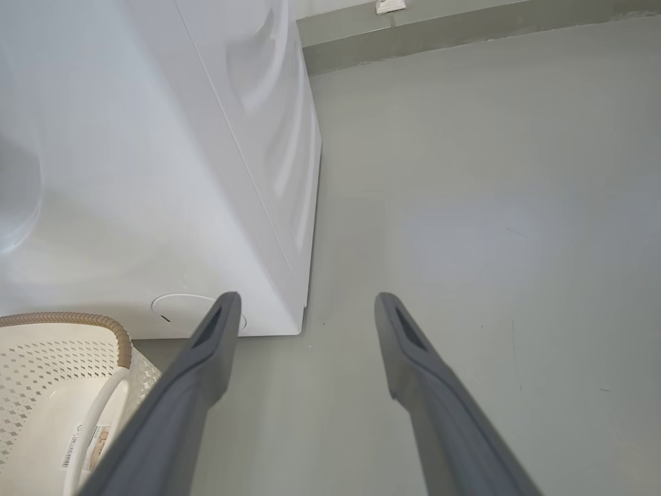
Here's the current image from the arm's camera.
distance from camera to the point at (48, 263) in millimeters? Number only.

296

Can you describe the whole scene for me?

A large white appliance, which looks like a washing machine, stands on a smooth grey floor, with a cream perforated basket near its front. Two grey gripper fingers reach in from the bottom of the view. The rest of the floor is mostly empty, and a raised grey ledge runs along the wall at the back.

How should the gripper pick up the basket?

Grasp it gently by its handle or rim and lift it slowly, keeping it level.

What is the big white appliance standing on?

The grey floor.

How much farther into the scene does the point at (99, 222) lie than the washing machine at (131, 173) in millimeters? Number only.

39

